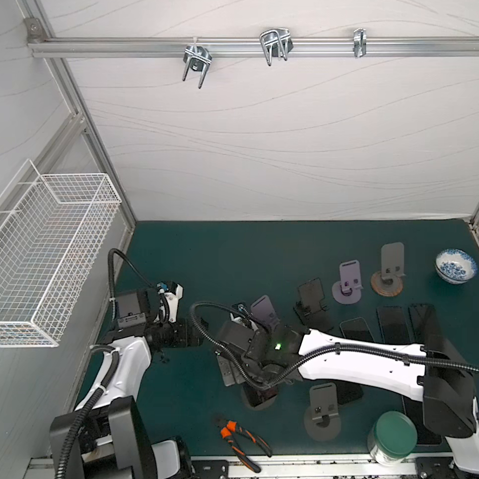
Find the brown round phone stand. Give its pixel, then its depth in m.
(388, 282), 1.073 m
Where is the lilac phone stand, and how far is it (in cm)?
(347, 291), 102.3 cm
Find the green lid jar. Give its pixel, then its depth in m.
(393, 435), 0.713 m
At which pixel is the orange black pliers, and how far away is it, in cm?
(228, 428), 80.9 cm
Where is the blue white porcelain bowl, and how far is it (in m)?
(454, 266), 1.109 m
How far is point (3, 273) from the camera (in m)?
0.674
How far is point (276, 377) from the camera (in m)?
0.540
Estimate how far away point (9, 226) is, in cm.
69.0
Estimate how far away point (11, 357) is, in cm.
72.6
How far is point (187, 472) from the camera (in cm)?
68.3
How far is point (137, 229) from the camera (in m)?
1.249
